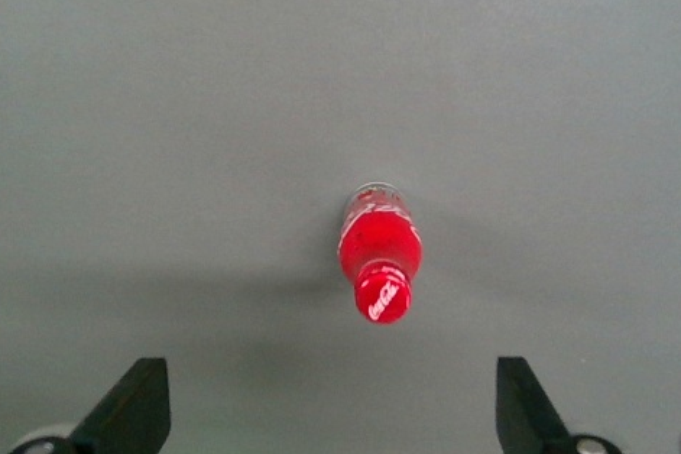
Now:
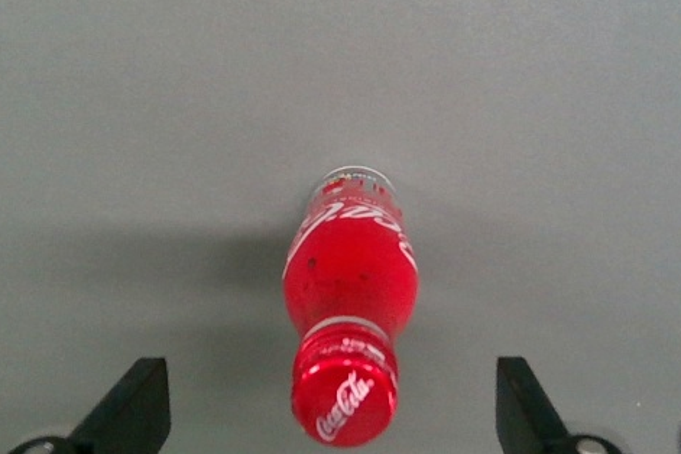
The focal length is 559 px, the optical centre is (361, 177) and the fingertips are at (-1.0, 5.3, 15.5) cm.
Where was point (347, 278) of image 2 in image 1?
[381, 241]
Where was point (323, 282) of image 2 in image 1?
[366, 245]
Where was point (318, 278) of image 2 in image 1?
[364, 243]
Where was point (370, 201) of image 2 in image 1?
[392, 203]
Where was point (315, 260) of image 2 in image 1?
[361, 234]
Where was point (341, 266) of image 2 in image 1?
[377, 235]
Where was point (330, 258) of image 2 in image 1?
[370, 231]
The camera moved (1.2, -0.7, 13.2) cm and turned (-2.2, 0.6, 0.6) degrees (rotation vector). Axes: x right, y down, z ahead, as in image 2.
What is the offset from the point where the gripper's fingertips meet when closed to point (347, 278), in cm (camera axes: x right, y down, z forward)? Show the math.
Match in image 1: (381, 241)
Lens distortion: small
Corrected for the turn = (381, 241) rotated by (2.2, -0.6, -0.6) degrees = (376, 219)
Disparity in y = 219 - 278 = -59 px
Pixels from centre = 219 - 177 = 42 px
Depth = (focal length * move down - pixels from centre * move ahead) / disparity = (559 * (-0.7) - 42 * 13.2) / (-59) = (-391.3 - 554.4) / (-59) = -945.7 / (-59) = 16.0 cm
Right of the camera = (x - centre x) * depth / focal length = (347 - 361) * 16.0 / 559 = -0.4 cm
Down from the camera = (y - centre y) * depth / focal length = (278 - 177) * 16.0 / 559 = 2.9 cm
From the fingertips = (right, down, depth) - fingertips = (-0.4, 2.9, 16.0) - (-1.0, 5.3, 15.5) = (0.6, -2.4, 0.5) cm
Would the fingertips close on that exact spot? no
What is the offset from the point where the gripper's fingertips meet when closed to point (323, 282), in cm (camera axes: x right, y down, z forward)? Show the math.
Match in image 1: (366, 245)
Lens distortion: small
Corrected for the turn = (366, 245) rotated by (2.2, -0.6, -0.6) degrees = (361, 223)
Disparity in y = 223 - 282 = -59 px
Pixels from centre = 223 - 177 = 46 px
Depth = (focal length * move down - pixels from centre * move ahead) / disparity = (559 * (-0.7) - 46 * 13.2) / (-59) = (-391.3 - 607.2) / (-59) = -998.5 / (-59) = 16.9 cm
Right of the camera = (x - centre x) * depth / focal length = (323 - 361) * 16.9 / 559 = -1.1 cm
Down from the camera = (y - centre y) * depth / focal length = (282 - 177) * 16.9 / 559 = 3.2 cm
From the fingertips = (right, down, depth) - fingertips = (-1.1, 3.2, 16.9) - (-1.0, 5.3, 15.5) = (-0.1, -2.1, 1.4) cm
Would the fingertips close on that exact spot? no
